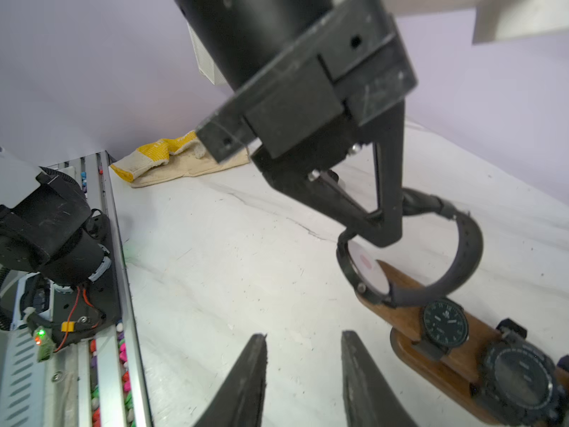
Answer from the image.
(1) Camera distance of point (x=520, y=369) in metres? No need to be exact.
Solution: 0.18 meters
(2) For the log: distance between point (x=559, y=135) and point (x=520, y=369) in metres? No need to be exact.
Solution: 0.46 meters
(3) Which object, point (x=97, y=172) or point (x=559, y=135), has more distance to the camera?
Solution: point (x=97, y=172)
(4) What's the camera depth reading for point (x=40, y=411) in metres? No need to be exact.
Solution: 0.27 meters
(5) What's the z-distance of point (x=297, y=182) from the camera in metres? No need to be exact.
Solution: 0.11 meters
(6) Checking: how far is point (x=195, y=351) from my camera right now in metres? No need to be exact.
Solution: 0.30 meters
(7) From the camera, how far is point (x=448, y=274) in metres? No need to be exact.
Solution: 0.13 meters
